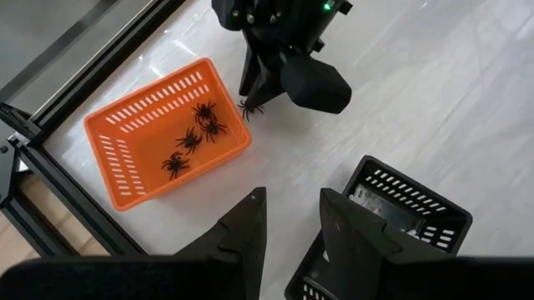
Sweeping right in the camera image, does the gripper travel away from or toward the black spider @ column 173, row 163? Answer: Away from.
If you counted objects on each side of the photo's vertical midline, which side's count, right or left, would include the orange tray @ column 134, row 129? Answer: Left.
If air were blown at the black spider from the photo's middle outward, which way would the black spider be pushed, left or right? Answer: Left.
Which side should I shove the orange tray @ column 134, row 129 from, right or left, so it slides out of the frame across the more distant side edge? Answer: Left.
